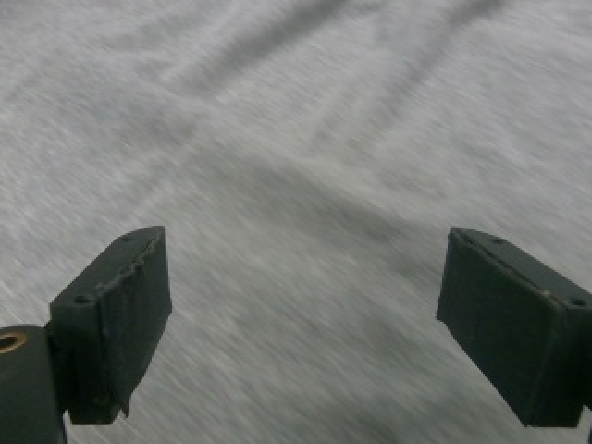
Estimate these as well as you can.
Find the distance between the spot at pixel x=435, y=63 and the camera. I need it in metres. 0.192m
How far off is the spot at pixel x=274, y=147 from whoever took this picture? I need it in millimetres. 162mm
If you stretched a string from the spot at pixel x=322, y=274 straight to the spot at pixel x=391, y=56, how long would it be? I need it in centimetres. 11.9cm
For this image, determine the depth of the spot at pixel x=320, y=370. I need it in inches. 4.7in
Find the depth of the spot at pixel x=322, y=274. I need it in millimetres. 135mm
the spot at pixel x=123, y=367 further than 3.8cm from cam Yes
